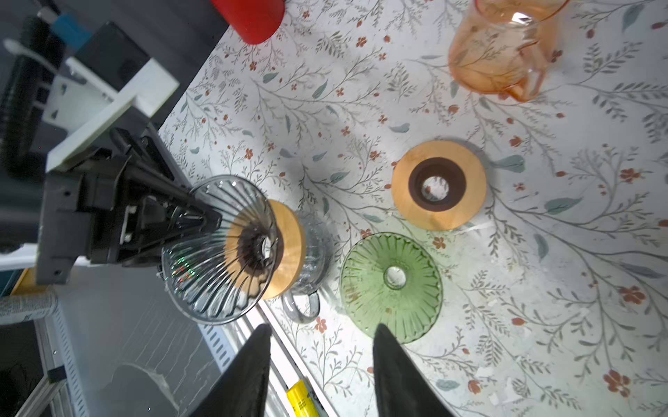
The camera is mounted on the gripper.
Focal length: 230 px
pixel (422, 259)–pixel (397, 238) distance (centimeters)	3
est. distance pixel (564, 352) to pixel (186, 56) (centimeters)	74
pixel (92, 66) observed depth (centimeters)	14
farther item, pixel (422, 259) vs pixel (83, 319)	pixel (83, 319)
